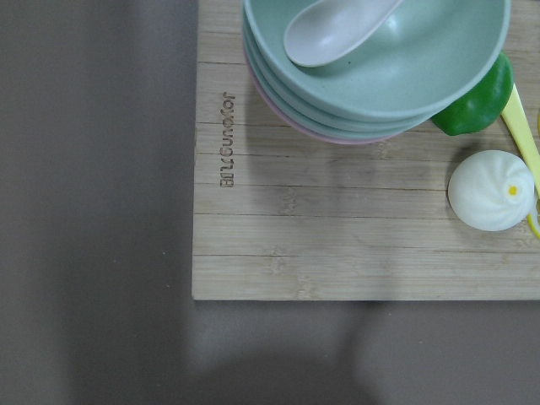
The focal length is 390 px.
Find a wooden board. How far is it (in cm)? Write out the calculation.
Pixel: (337, 245)
Opposite edges: (195, 150), (515, 150)
Size in pixels = 515 - 195 = 320 px
Real size ≈ 24.9 cm
Depth = focal length * real size / size in pixels = 390 * 24.9 / 320 = 30.3 cm
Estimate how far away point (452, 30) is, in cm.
22.3
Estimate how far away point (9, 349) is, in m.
0.292
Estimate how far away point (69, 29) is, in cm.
29.6
